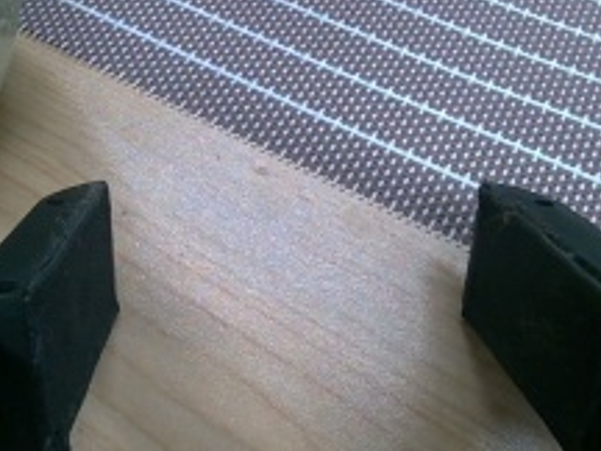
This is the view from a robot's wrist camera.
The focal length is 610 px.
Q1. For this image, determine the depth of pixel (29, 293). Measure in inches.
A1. 2.4 inches

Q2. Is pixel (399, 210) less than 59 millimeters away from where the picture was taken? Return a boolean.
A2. False

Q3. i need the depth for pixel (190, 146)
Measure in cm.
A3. 12.1 centimeters

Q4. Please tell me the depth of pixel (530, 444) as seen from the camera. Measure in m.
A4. 0.102 meters

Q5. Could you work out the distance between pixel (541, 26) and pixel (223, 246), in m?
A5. 0.091 meters

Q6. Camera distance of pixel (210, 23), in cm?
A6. 13.6 centimeters

